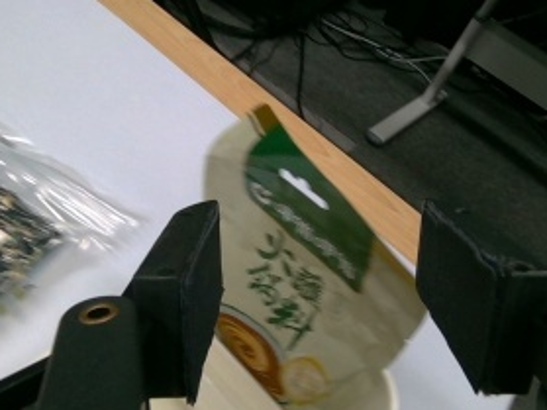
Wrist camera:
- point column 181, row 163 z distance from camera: 0.37 meters.
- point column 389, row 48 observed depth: 1.89 meters.
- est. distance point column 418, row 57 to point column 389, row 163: 0.74 meters.
